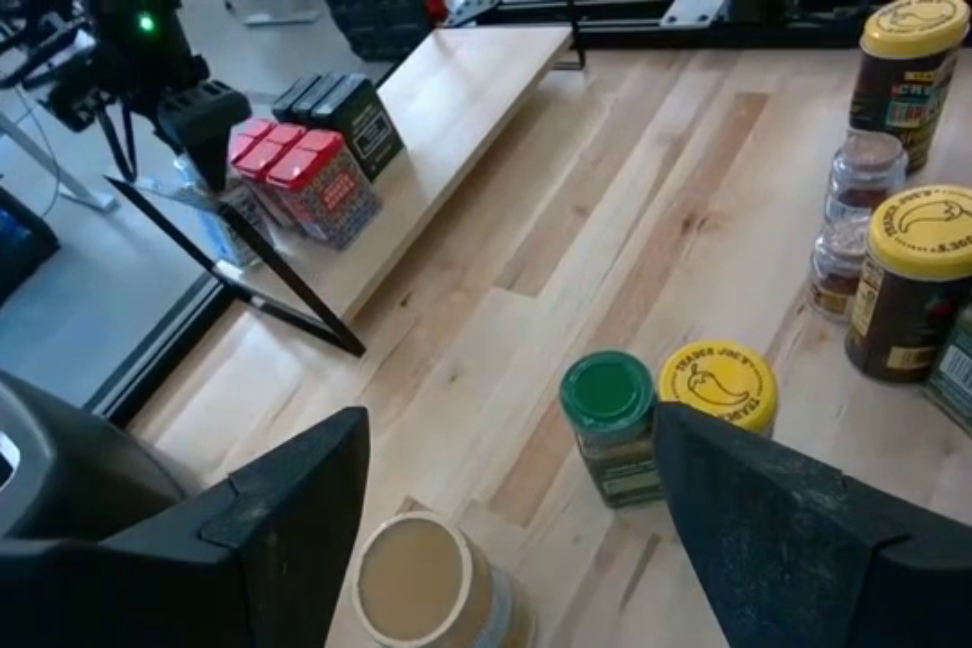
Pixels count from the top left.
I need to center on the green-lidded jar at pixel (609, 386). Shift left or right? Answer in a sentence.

In the photo, the green-lidded jar at pixel (609, 386) is found to the right of the gripper.

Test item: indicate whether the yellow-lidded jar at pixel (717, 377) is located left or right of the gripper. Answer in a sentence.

Compared with the jaws, the yellow-lidded jar at pixel (717, 377) is off to the right.

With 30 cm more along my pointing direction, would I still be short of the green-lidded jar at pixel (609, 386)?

No

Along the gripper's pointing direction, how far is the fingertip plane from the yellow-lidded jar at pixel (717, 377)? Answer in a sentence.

The fingertips would draw level with the yellow-lidded jar at pixel (717, 377) after a forward move of 14.0 cm.

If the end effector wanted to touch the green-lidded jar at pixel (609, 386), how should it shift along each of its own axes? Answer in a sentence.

The fingertips will meet the green-lidded jar at pixel (609, 386) after a gripper-frame move of 6.5 cm to the right, 6.5 cm down and 15.6 cm forward.

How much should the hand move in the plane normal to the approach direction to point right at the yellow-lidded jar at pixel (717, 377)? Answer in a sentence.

Aligning the claw with the yellow-lidded jar at pixel (717, 377) in the gripper's frame takes 10.8 cm to the right and 5.3 cm down.

